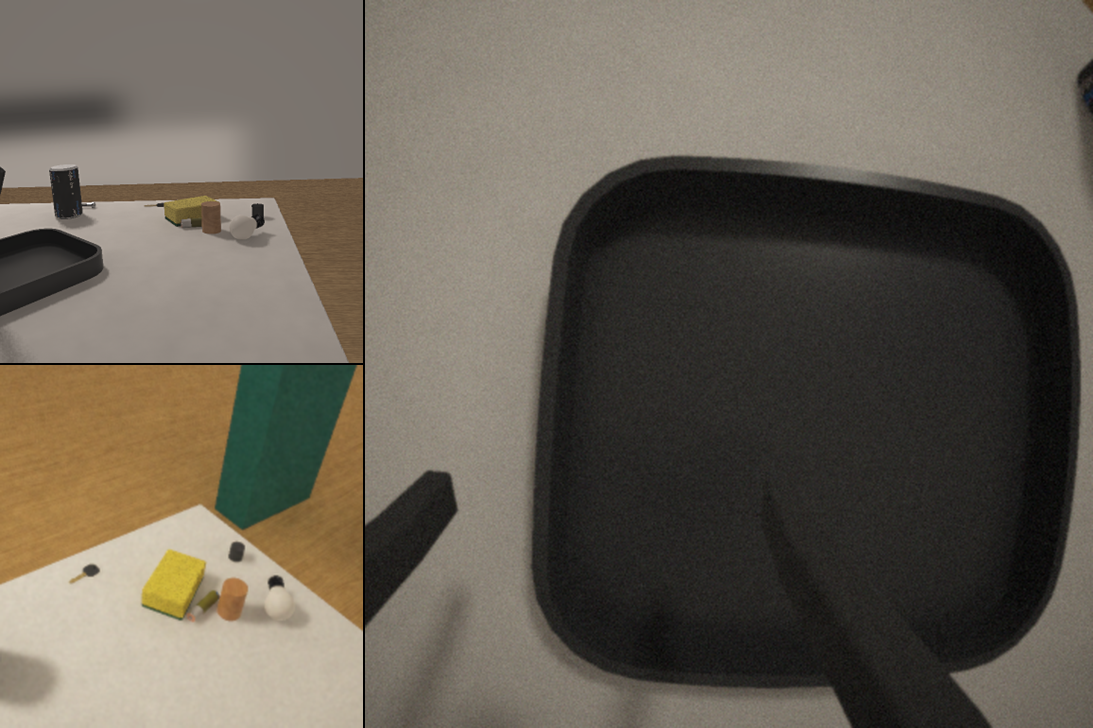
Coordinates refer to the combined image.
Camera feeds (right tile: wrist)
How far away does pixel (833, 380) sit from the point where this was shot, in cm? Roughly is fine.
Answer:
It's roughly 21 cm from the lens.
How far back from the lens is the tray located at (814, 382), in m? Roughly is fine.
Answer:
About 0.21 m from the camera.
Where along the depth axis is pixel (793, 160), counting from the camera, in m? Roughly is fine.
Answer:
0.22 m or so.
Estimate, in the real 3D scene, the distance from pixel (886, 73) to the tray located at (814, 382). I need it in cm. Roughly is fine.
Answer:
It comes to 19 cm.
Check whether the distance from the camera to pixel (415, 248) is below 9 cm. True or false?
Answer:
false
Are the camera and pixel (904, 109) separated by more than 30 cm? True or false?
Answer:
false
